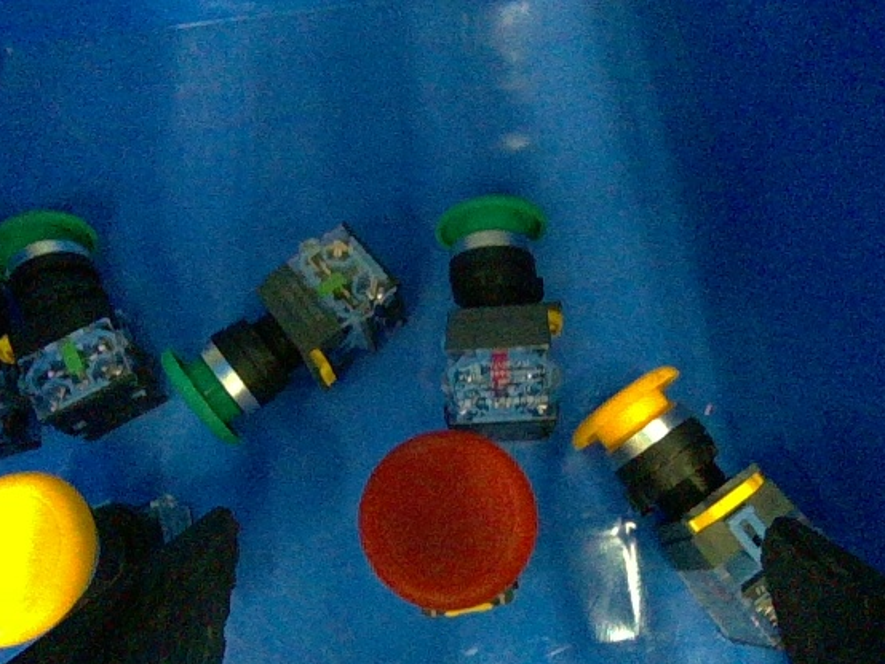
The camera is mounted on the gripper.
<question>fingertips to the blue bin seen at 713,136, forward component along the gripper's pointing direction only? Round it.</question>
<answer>17 centimetres</answer>
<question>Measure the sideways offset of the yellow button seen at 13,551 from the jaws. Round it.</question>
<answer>left 10 centimetres</answer>
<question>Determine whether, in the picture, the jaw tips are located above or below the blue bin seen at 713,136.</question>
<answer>below</answer>
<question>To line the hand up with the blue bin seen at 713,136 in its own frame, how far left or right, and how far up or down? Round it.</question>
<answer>right 10 centimetres, up 3 centimetres</answer>
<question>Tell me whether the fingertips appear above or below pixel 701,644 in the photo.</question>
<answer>above</answer>
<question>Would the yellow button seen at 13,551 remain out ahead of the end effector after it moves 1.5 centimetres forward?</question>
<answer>yes</answer>
